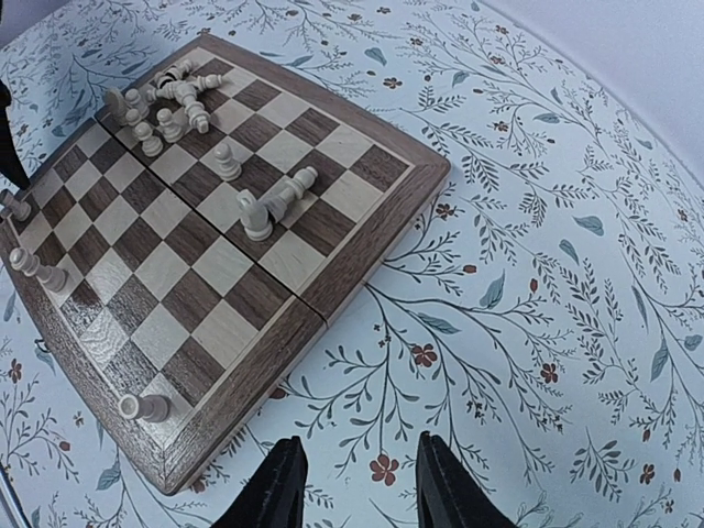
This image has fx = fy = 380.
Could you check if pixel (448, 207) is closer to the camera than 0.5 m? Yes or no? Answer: yes
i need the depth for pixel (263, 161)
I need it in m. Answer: approx. 0.250 m
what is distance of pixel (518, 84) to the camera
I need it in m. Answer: approx. 0.332 m
